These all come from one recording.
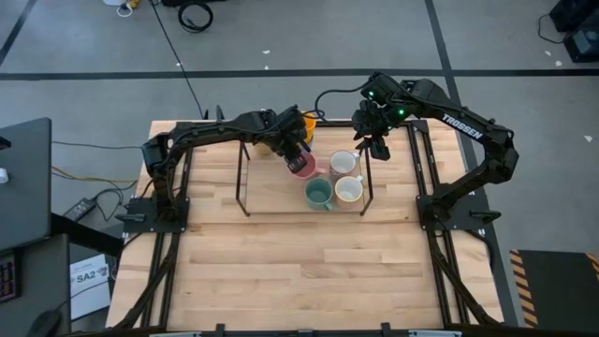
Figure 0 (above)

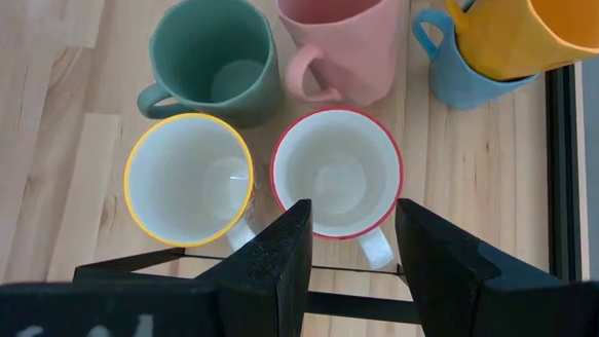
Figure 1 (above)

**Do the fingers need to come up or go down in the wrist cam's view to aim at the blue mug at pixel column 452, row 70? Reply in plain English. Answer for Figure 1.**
To point right at the blue mug at pixel column 452, row 70, the image-frame shift for the gripper is up.

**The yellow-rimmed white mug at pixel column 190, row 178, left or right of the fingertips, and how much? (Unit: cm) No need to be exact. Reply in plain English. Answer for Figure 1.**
Taken left-right from the claw, the yellow-rimmed white mug at pixel column 190, row 178 is located 12 centimeters left.

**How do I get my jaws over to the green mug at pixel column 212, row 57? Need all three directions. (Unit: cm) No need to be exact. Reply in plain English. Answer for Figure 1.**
In gripper coordinates, the offset from the fingertips to the green mug at pixel column 212, row 57 is 12 centimeters left, 3 centimeters up and 23 centimeters forward.

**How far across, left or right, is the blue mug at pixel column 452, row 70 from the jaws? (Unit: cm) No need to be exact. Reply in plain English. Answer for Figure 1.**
The sideways correction needed to align the end effector with the blue mug at pixel column 452, row 70 is 10 centimeters right.

